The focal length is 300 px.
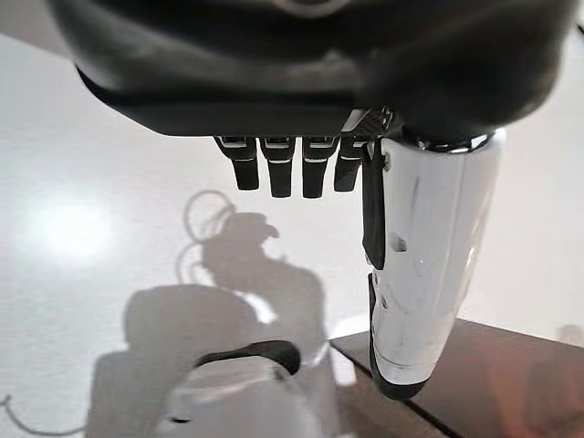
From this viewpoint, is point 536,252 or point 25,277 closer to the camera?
point 25,277

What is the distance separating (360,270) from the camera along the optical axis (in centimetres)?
67.0

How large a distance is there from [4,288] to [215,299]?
35.1 centimetres

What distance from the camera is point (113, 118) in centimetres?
62.4

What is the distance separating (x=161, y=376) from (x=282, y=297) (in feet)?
0.831

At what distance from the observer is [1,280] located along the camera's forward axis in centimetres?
50.3

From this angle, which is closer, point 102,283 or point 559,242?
point 102,283

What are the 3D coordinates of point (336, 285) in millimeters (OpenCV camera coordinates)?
(79, 152, 647)

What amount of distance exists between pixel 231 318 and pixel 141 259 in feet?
0.672

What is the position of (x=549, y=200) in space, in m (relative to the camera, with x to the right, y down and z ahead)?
(0.731, -0.045, 0.863)

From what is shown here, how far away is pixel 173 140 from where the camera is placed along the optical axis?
0.642 meters

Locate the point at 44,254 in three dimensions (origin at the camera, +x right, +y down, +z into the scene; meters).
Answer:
(-0.459, 0.069, 0.529)

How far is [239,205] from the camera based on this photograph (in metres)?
0.643

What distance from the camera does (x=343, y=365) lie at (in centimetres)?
60.0

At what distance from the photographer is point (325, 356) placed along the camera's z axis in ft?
1.957

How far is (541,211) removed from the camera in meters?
0.846

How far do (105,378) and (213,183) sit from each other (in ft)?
1.304

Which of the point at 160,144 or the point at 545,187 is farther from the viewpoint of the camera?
the point at 545,187

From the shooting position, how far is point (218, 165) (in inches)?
25.73

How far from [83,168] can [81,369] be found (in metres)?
0.368

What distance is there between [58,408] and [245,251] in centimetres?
39.0
